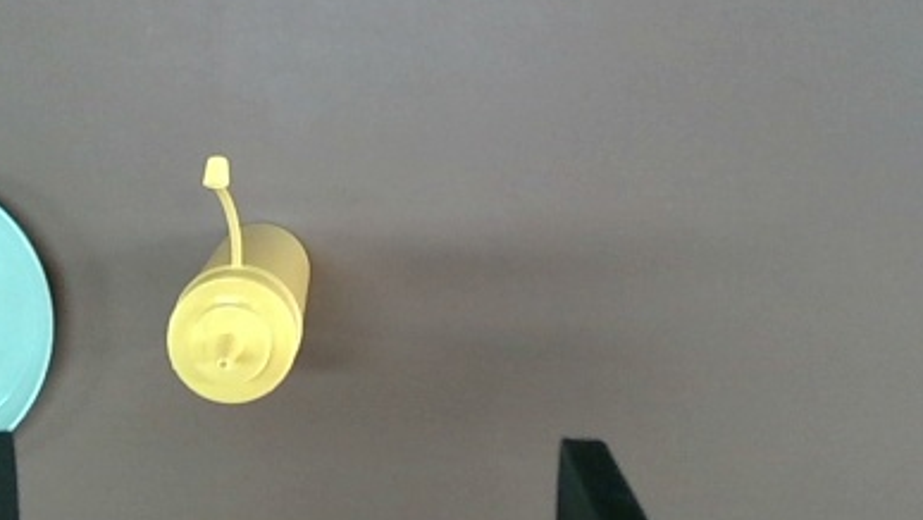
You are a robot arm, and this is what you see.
<question>How far must the arm move sideways so the gripper is aligned with the yellow squeeze bottle? Measure in centimetres.</question>
<answer>4.2 centimetres to the left.</answer>
<question>Work out how far the yellow squeeze bottle is from the camera's viewpoint. Measure in centimetres.</question>
<answer>42.5 centimetres.</answer>
